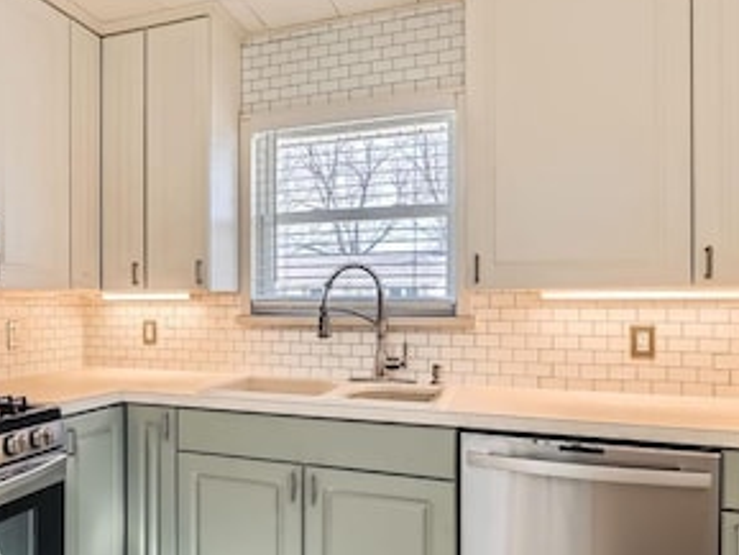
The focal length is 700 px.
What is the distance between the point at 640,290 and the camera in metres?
2.53

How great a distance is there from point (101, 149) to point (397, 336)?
4.98ft

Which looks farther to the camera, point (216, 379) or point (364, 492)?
point (216, 379)

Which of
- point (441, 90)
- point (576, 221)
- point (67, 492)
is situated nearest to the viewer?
point (67, 492)

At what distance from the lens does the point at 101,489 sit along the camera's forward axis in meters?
2.28

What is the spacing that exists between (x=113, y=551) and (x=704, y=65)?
98.2 inches

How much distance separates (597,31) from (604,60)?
0.10 m

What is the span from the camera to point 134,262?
113 inches

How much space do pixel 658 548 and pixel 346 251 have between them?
158 centimetres

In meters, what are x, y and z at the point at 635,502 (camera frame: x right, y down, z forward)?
(0.69, 0.62, 2.10)

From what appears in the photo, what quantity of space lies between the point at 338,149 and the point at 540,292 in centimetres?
103

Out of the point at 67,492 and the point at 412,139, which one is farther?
the point at 412,139

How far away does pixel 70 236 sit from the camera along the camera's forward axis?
8.86 feet

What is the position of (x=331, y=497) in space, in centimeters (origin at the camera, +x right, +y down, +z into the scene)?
(-14, 72, 227)

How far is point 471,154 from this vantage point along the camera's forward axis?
2.59 metres

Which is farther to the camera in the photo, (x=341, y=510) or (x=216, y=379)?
(x=216, y=379)

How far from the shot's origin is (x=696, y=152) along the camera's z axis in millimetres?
2429

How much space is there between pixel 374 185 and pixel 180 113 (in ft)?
2.91

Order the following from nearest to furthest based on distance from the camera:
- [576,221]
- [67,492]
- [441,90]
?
[67,492] < [576,221] < [441,90]

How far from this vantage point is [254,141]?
3158mm

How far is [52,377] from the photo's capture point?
2.85 meters

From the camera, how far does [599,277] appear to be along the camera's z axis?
8.13 ft

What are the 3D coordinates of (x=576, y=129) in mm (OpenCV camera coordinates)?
(632, -476, 2503)
